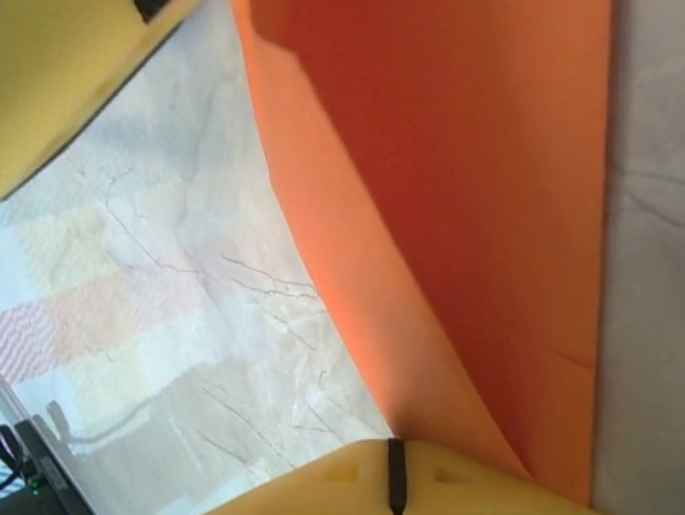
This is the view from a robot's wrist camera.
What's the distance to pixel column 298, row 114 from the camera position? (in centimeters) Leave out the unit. 8.8
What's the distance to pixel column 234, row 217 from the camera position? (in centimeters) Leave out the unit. 11.5
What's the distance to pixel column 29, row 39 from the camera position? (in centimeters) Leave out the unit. 6.9
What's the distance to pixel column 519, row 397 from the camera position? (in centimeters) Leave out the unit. 7.3
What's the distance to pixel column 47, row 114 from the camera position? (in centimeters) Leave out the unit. 7.5
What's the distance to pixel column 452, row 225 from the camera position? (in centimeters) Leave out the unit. 7.2
